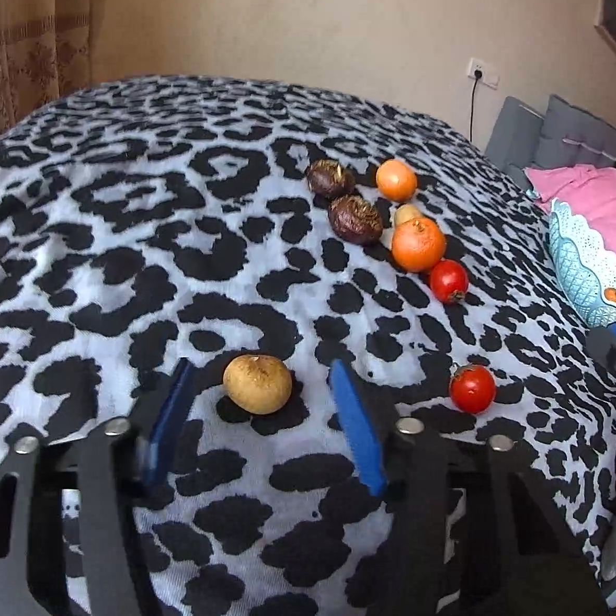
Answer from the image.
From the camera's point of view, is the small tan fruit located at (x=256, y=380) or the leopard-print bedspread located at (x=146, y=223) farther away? the leopard-print bedspread
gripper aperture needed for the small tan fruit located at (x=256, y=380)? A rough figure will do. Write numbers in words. three centimetres
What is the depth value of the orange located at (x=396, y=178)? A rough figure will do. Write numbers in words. twenty-six centimetres
